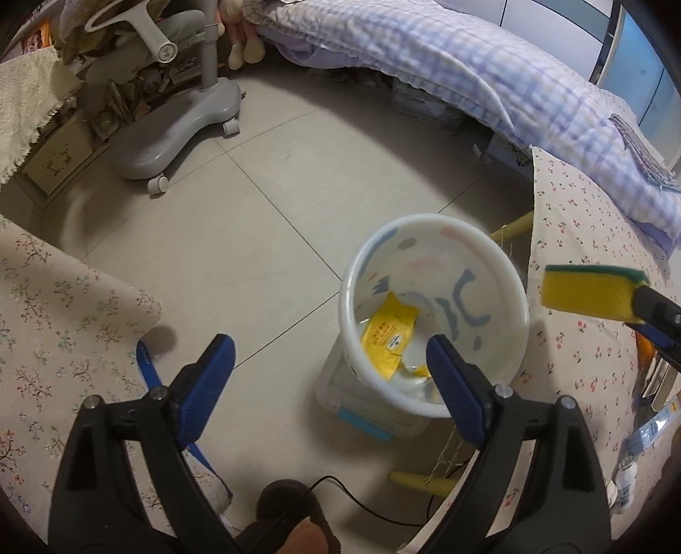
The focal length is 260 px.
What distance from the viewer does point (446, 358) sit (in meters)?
0.091

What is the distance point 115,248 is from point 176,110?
54.5cm

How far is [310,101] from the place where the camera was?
34.62 inches

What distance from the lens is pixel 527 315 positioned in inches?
7.79

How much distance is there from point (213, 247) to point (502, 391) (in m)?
0.624

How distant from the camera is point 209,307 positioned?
51.9 cm

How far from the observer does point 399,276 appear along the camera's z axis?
1.130ft

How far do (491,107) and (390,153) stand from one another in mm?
363

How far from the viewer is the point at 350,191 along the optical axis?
0.659m

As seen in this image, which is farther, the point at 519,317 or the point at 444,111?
the point at 444,111

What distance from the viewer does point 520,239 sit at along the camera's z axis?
60.6 cm

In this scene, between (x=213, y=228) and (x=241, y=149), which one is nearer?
(x=213, y=228)

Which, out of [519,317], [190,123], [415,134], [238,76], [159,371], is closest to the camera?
[519,317]

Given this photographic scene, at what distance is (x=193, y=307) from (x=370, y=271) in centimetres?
42.5

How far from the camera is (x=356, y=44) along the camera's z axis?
0.572 m

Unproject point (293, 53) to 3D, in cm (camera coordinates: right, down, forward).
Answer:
(-15.9, -91.8, 83.0)

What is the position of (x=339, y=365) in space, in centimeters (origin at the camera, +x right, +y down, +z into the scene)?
(1.3, 13.6, 35.2)

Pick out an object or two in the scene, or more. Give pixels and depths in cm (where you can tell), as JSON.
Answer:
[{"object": "sponge", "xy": [590, 292]}, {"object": "checked quilt", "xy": [489, 72], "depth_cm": 37.5}, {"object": "white bucket", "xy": [502, 272], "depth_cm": 22.8}, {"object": "yellow packet", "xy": [390, 337], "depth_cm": 35.5}, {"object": "black cable", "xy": [353, 498]}]
